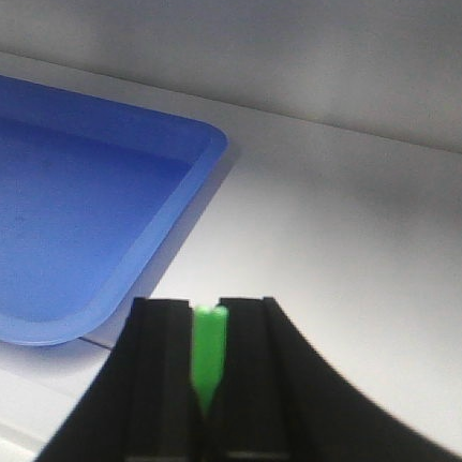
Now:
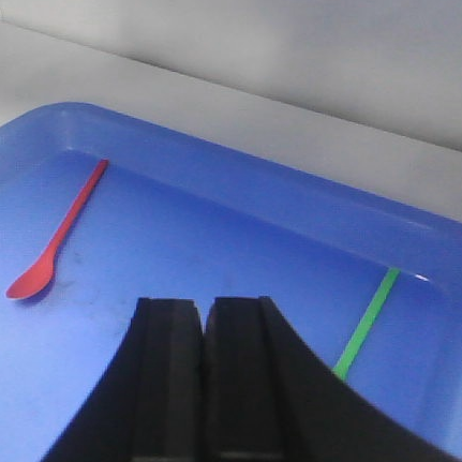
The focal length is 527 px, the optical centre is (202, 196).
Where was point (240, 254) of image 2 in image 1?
[56, 152]
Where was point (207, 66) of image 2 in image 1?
[42, 50]
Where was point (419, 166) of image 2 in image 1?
[194, 110]
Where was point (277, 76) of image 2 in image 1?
[96, 55]
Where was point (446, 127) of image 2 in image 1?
[213, 86]
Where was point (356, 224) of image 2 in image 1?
[137, 129]
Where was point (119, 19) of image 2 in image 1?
out of view
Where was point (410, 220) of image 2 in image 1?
[169, 122]
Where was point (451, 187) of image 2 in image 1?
[213, 120]
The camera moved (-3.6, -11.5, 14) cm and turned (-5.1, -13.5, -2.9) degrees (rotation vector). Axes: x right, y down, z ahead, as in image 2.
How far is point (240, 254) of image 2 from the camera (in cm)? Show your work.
Same point in image 1: (56, 152)
Lens distortion: small
Without the rotation = (56, 152) rotated by (5.1, 13.5, 2.9) degrees = (186, 102)
Shift in y = 102 − 254 = -152 px
Pixels from centre = 102 − 196 = -94 px
Depth = (focal length × move down − pixels from centre × move ahead) / shift = (527 × (-11.5) − (-94) × 14) / (-152) = (-6060.5 − (-1316)) / (-152) = -4744.5 / (-152) = 31.2 cm
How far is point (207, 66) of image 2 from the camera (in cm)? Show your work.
Same point in image 1: (42, 50)
Lens distortion: small
Without the rotation = (42, 50) rotated by (5.1, 13.5, 2.9) degrees = (177, 0)
Shift in y = 0 − 66 = -66 px
Pixels from centre = 0 − 196 = -196 px
Depth = (focal length × move down − pixels from centre × move ahead) / shift = (527 × (-11.5) − (-196) × 14) / (-66) = (-6060.5 − (-2744)) / (-66) = -3316.5 / (-66) = 50.2 cm
